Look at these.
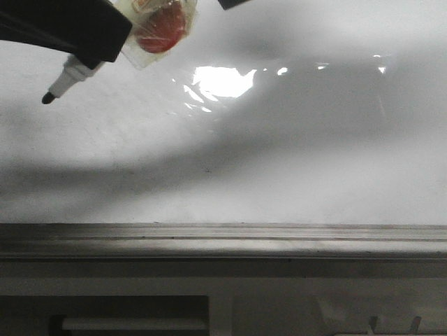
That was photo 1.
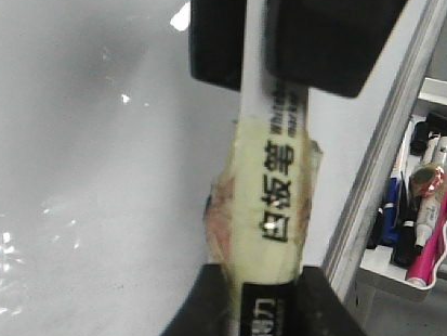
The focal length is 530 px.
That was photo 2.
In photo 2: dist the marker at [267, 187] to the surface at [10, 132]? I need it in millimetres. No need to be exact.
118
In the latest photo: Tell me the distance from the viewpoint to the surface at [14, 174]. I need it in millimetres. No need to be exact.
189
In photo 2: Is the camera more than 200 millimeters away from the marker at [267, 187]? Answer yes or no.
No
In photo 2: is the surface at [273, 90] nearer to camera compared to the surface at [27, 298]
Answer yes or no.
Yes
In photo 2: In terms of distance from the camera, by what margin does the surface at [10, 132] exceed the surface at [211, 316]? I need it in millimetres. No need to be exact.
101
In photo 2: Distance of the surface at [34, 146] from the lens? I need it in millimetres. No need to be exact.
194
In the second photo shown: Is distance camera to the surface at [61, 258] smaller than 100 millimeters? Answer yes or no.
No
